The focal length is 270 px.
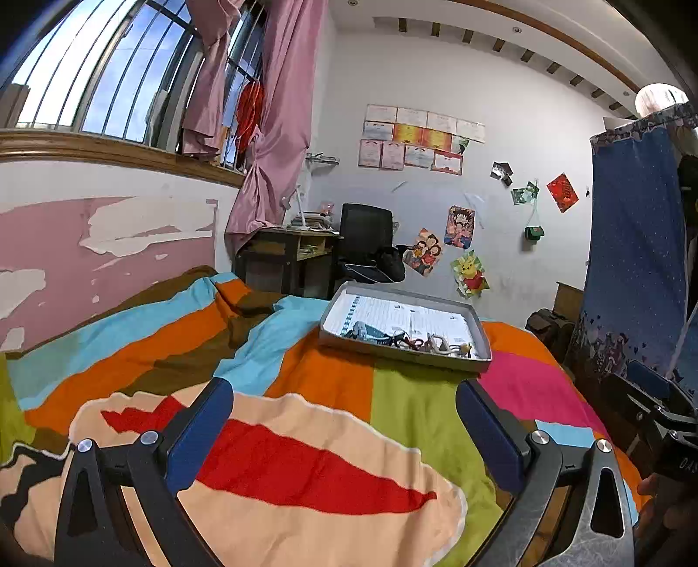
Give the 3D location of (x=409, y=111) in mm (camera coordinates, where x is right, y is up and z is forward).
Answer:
(599, 1789, 1978)

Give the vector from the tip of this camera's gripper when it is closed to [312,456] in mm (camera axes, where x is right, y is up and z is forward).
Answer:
(-41, -159, 171)

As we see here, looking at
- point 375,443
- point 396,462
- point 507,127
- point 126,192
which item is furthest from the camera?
point 507,127

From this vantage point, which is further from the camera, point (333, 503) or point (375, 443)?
point (375, 443)

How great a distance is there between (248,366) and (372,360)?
24.3 centimetres

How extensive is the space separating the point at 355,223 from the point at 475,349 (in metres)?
1.75

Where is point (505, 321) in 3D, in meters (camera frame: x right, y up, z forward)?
(1.533, -0.165, 2.244)

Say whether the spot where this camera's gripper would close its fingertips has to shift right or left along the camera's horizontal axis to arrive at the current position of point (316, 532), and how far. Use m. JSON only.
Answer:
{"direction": "left", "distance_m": 0.029}

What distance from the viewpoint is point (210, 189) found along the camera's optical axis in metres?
1.05

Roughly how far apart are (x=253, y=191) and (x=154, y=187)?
677 mm

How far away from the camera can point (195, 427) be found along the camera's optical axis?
0.242 feet

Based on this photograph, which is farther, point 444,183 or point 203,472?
point 444,183

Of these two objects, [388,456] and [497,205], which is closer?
[388,456]

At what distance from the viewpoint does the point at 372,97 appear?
6.562 ft

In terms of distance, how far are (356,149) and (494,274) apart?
1705mm

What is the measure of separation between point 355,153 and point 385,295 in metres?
2.00

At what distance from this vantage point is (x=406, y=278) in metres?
2.36

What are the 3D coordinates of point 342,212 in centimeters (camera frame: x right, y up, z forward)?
(-1.9, 74.4, 210.8)

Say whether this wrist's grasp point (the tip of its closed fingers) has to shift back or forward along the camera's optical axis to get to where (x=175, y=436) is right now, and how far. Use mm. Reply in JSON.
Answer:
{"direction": "back", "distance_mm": 66}

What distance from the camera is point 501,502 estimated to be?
0.24 m

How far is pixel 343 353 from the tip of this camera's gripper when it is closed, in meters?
0.38

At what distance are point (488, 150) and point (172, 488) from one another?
108.12 inches

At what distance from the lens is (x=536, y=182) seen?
1.89m

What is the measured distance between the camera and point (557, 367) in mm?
508

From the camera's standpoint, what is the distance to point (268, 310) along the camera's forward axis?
2.798 ft

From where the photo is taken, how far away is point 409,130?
6.656 ft

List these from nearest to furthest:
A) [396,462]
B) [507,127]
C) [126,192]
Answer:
[396,462] < [126,192] < [507,127]
